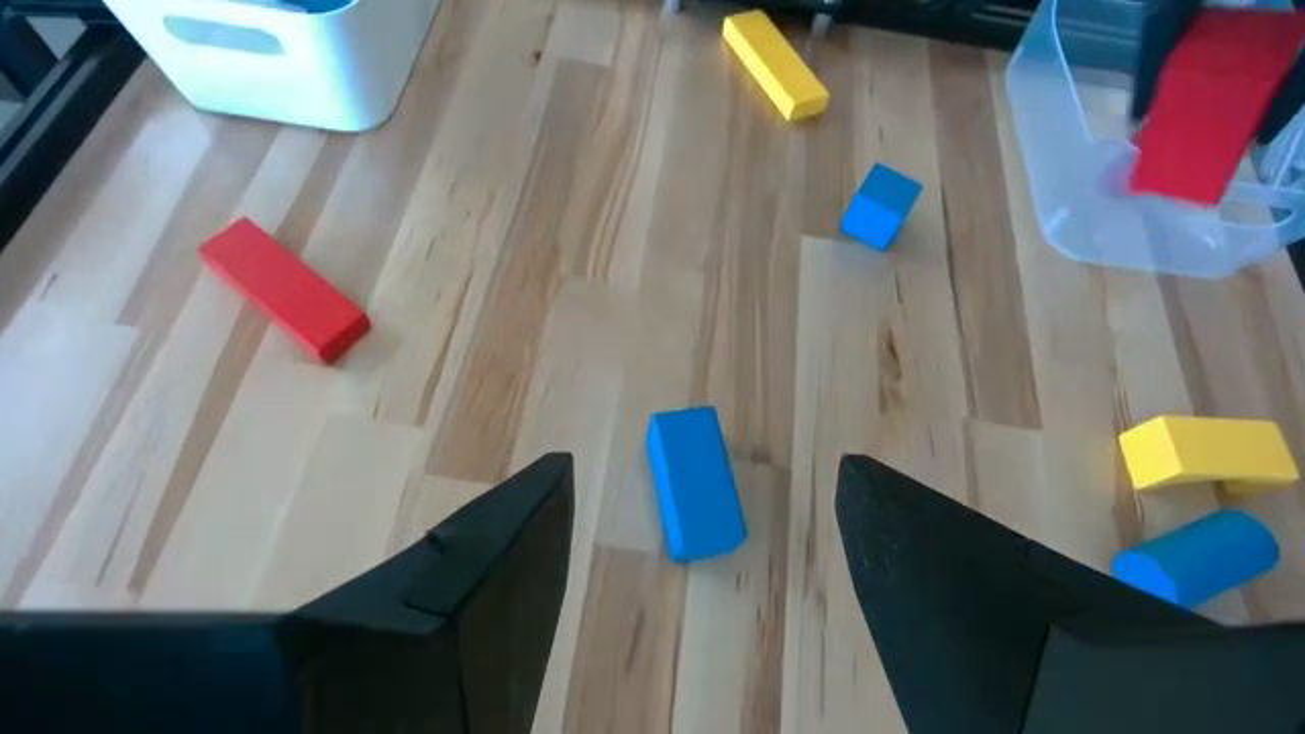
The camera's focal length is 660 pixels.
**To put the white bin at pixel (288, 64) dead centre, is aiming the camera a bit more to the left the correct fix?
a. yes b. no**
a

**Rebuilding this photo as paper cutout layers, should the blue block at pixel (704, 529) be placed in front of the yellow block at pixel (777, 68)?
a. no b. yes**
b

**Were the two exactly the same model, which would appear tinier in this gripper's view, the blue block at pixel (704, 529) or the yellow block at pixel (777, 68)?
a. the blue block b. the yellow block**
b

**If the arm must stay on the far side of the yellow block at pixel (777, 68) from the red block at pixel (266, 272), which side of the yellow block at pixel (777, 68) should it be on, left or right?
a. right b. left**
a

